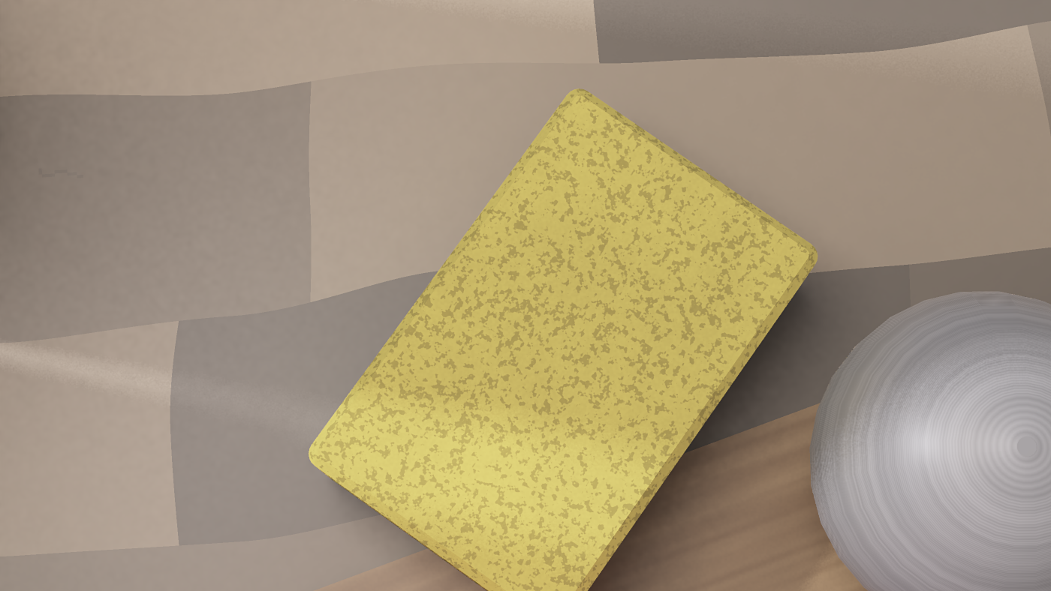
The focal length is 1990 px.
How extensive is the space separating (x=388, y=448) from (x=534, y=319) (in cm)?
4.0

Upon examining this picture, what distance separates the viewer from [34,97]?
455mm

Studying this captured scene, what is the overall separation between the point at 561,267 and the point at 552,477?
0.142ft

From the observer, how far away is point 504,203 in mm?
410

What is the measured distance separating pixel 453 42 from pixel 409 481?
0.367 ft

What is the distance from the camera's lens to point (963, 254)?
449mm

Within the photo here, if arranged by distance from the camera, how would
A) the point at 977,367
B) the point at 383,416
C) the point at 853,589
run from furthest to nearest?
the point at 853,589
the point at 383,416
the point at 977,367

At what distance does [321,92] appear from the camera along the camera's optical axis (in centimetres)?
45.6

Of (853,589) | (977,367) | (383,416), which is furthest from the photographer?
(853,589)

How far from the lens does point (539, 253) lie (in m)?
0.408

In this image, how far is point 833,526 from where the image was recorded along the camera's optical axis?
1.301ft

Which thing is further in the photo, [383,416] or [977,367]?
[383,416]

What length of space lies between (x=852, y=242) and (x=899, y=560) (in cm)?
9.2

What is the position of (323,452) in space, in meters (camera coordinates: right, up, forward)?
(-0.041, -0.032, 0.402)

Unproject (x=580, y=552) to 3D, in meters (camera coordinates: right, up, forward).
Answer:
(0.011, -0.052, 0.398)

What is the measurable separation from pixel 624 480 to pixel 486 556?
3.2 centimetres

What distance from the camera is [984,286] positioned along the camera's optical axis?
1.469 feet

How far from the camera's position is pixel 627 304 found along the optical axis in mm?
407

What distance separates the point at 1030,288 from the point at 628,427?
0.107m

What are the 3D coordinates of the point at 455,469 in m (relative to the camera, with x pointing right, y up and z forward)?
(-0.014, -0.035, 0.401)

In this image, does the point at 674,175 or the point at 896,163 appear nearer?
the point at 674,175

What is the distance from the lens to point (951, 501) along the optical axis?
37.2 centimetres
